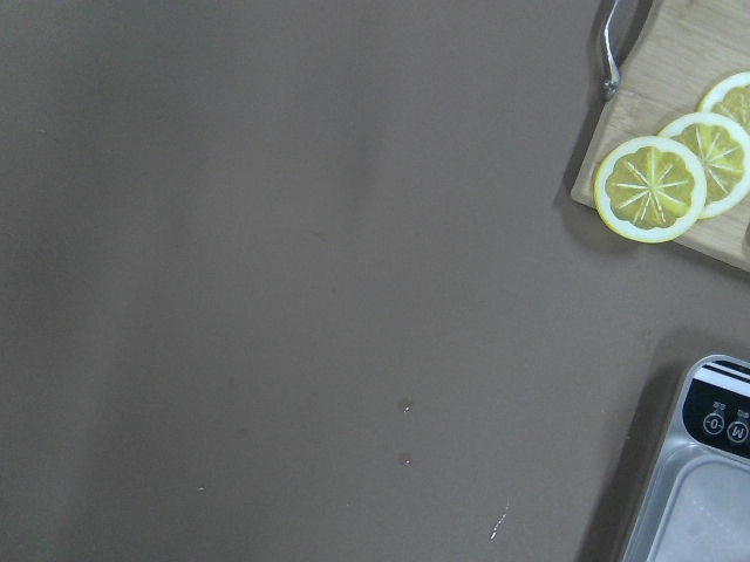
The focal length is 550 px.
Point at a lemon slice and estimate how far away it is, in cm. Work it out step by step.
Location: (649, 182)
Endpoints: (594, 189), (706, 189)
Size in pixels = 706 - 594 = 112 px
True size: about 5.9 cm
Distance = focal length * true size / size in pixels = 550 * 5.9 / 112 = 29.0 cm
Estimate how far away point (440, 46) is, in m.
0.32
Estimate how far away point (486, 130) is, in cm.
32.1
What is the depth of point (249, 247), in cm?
31.9
